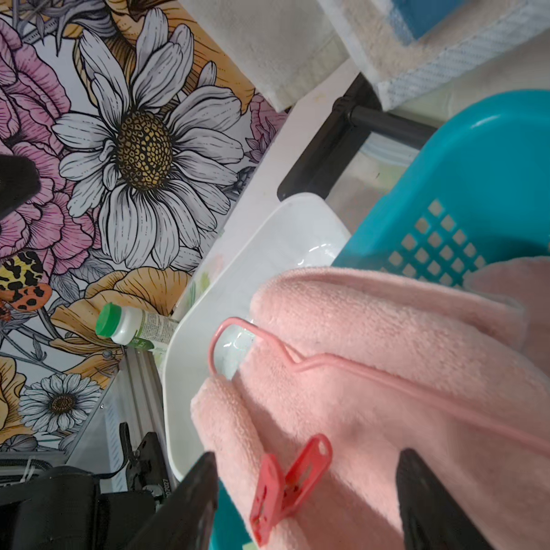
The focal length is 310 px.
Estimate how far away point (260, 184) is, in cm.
46.8
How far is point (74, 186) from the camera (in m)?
0.43
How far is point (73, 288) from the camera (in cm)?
48.4
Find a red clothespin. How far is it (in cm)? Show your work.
Position in the image: (288, 485)
Edges: (248, 523), (318, 434)
Size in the image = sqrt((318 - 248)^2 + (523 - 434)^2) = 113 px
True size ≈ 5.0 cm
Distance from the camera = focal length * true size / size in the image = 310 * 5.0 / 113 = 13.7 cm
